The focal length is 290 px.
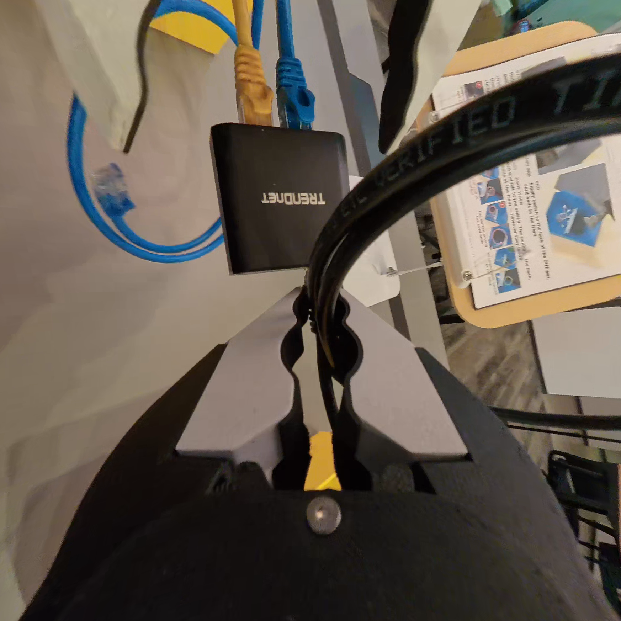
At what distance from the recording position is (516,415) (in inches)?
5.85

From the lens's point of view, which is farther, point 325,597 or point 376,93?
point 376,93

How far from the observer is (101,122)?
83 millimetres

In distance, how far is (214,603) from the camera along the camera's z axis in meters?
0.040

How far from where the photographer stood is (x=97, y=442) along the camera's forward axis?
23.7cm

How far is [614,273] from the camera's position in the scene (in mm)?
349

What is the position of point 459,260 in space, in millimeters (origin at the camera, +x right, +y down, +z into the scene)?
(182, -60, 343)

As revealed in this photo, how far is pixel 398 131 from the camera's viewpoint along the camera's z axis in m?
0.120

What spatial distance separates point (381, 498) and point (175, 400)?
0.055 meters

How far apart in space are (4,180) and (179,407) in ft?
0.902

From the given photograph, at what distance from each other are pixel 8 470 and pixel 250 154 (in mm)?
270

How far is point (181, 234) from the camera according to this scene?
12.02 inches

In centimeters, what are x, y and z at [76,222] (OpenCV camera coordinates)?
(-19.5, -7.3, 25.1)

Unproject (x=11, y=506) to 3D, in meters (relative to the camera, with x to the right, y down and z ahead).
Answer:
(-0.205, 0.136, 0.202)

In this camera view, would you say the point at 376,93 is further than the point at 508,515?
Yes

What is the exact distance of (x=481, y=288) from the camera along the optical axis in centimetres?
35.8

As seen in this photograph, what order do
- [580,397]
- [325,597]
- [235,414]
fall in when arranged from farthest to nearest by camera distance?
[580,397] > [235,414] > [325,597]

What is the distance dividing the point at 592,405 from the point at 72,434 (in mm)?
5837

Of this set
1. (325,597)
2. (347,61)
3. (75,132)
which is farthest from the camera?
(347,61)

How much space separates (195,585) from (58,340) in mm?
262

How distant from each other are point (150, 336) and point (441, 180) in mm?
282

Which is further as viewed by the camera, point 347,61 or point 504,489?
point 347,61

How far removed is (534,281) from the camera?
358mm
